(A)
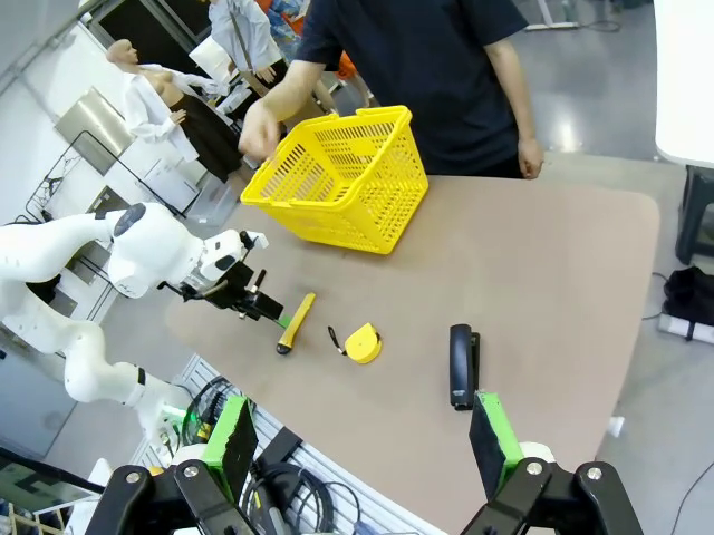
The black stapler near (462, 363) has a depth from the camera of 0.53m.
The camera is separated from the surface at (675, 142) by 0.57m.
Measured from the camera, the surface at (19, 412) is 2.96m away.
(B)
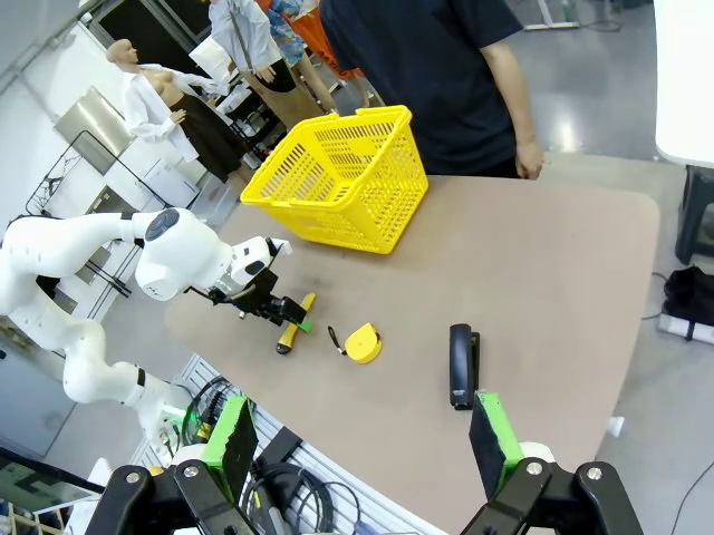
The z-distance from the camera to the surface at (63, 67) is 3.03m.
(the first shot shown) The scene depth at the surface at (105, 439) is 2.72m.
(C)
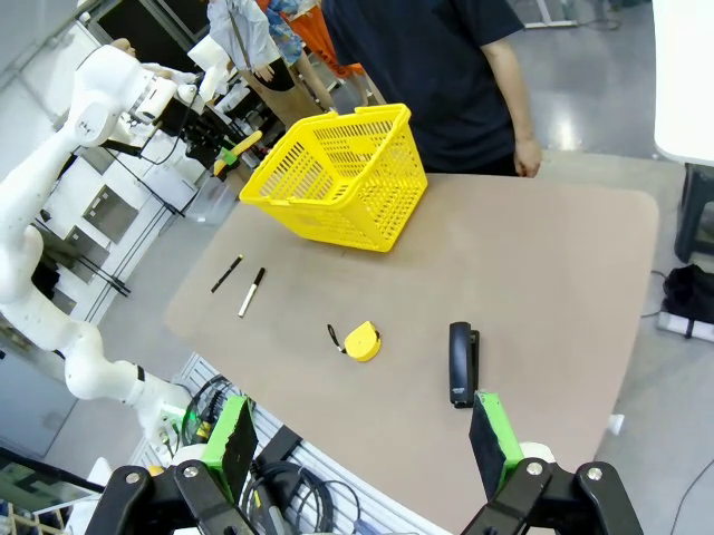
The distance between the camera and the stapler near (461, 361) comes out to 0.53m.
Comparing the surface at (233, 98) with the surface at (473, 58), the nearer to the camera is the surface at (473, 58).
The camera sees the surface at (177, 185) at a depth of 3.99m.
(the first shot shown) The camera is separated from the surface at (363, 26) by 0.79m.
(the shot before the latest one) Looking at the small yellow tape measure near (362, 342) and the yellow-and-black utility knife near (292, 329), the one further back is the yellow-and-black utility knife.
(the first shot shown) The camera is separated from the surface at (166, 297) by 3.30m.
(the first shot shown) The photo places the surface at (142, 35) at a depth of 3.48m.
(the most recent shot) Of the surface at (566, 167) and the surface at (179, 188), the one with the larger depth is the surface at (179, 188).
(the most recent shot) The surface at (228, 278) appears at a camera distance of 1.06m.
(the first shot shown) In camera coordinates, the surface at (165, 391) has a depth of 1.02m.
